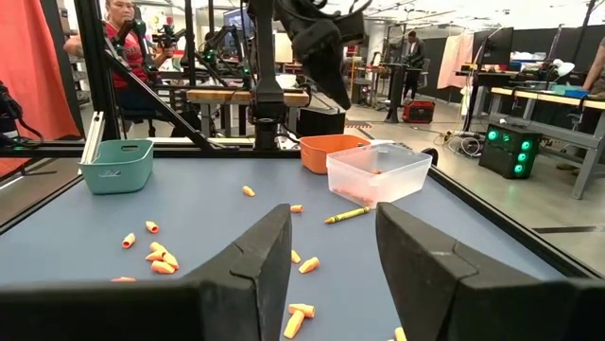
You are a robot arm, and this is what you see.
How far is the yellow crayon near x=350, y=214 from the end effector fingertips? 39.2cm
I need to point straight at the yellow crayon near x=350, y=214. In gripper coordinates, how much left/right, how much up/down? right by 6.6cm and down by 18.4cm
